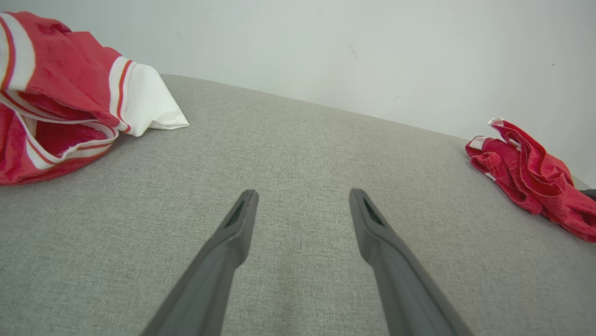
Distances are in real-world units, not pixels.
Question: Say how far the spot at <193, 199> is from the spot at <358, 65>.
Answer: 21.5 in

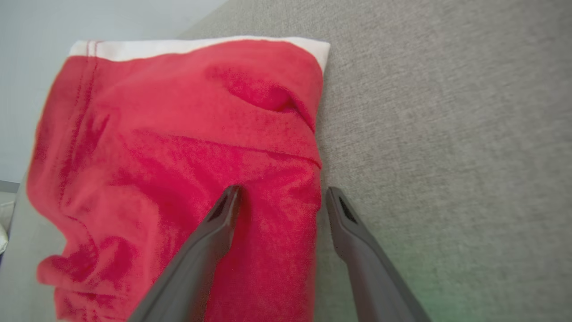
Question: Say how far the spot at <450, 63> is from the spot at <447, 180>.
Answer: 2.3 in

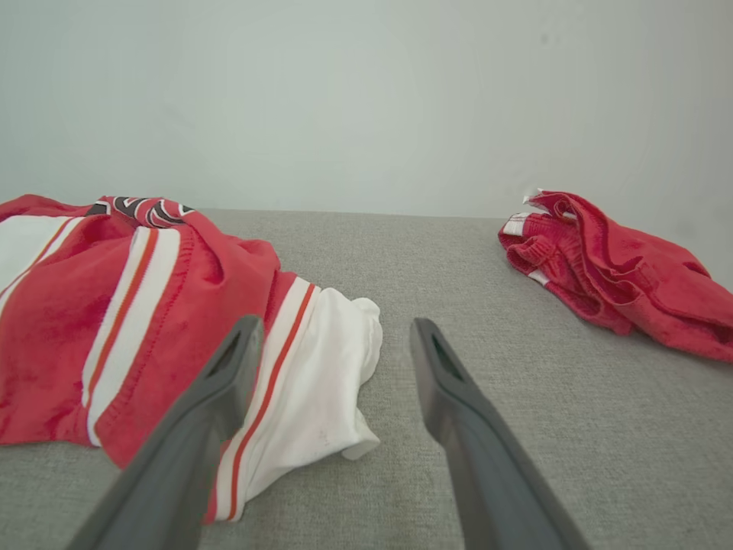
Question: Say how far the spot at <133, 128> is from the spot at <680, 327>.
Answer: 27.8 in

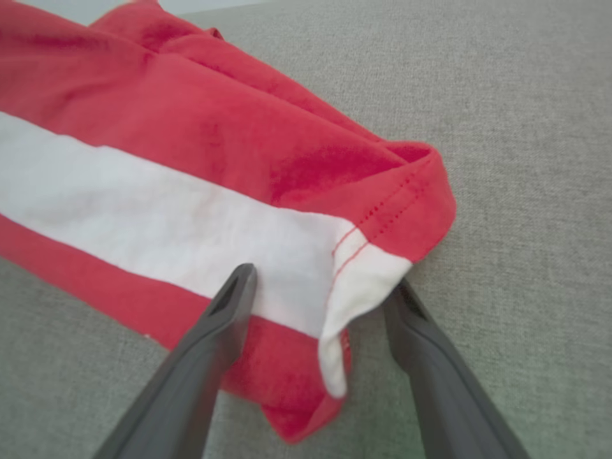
Question: Say how far the spot at <69, 306> is from the spot at <68, 259>.
Answer: 1.4 in

